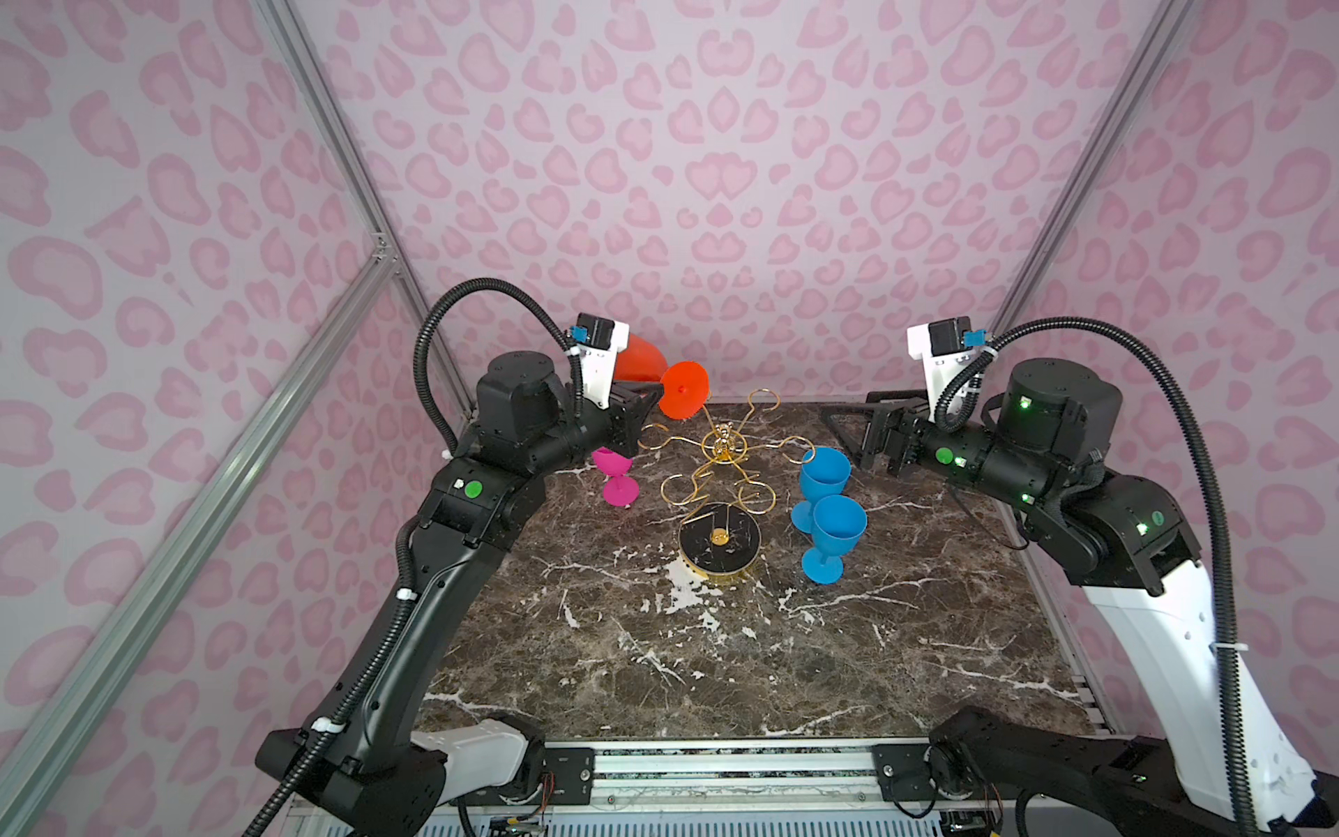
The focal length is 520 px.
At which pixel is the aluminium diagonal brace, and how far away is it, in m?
(177, 544), 0.552 m
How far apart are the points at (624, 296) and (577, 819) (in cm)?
88.4
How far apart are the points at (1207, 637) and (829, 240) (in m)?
0.803
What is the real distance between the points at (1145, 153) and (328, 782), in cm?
121.4
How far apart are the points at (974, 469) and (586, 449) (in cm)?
36.5
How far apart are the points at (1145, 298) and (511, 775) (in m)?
1.109
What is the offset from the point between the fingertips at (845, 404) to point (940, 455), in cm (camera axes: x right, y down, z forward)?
5.8, 5.5, -9.5
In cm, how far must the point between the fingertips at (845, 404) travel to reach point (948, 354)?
12.9
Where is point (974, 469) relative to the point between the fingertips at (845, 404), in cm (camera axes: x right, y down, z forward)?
7.8, 6.6, -11.6
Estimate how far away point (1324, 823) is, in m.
0.366
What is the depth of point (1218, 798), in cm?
37.2
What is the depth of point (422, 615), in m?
0.405
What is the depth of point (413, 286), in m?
1.002
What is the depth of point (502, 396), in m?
0.432
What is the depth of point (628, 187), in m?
0.901
